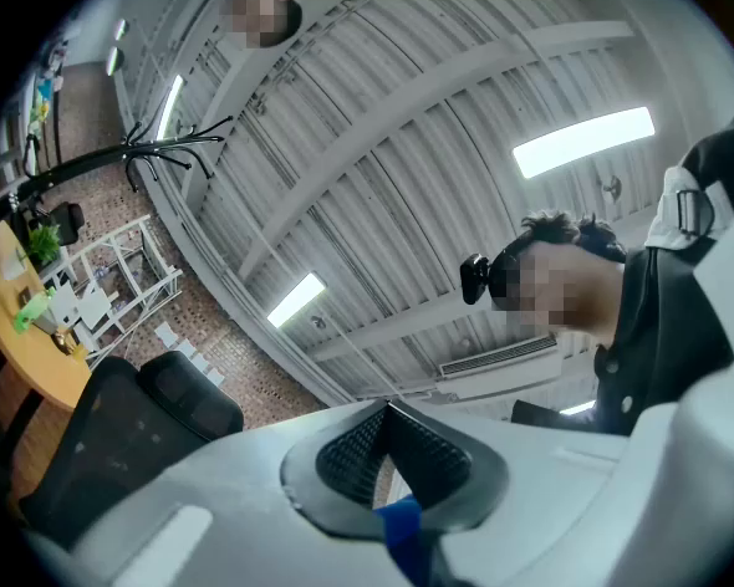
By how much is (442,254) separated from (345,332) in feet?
5.877

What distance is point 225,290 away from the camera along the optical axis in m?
2.596

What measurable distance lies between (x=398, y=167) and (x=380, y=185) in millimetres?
238

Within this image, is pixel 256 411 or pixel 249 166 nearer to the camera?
pixel 249 166

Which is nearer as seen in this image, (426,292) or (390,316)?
(426,292)

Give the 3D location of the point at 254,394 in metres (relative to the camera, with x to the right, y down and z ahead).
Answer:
(-1.669, 1.453, 2.335)

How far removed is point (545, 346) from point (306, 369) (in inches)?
131.02

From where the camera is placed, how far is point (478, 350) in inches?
83.79

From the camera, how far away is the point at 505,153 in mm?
1088

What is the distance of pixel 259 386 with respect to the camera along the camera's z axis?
245.1cm

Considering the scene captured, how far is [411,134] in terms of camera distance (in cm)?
129.1

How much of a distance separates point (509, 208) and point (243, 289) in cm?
326.4

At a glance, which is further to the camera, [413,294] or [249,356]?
[249,356]

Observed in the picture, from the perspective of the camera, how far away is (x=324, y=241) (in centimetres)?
210.1

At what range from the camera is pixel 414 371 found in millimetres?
2689

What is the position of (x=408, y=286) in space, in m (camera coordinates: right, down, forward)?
(0.456, -0.077, 2.025)

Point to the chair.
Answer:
(115, 442)

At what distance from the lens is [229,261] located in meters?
2.844
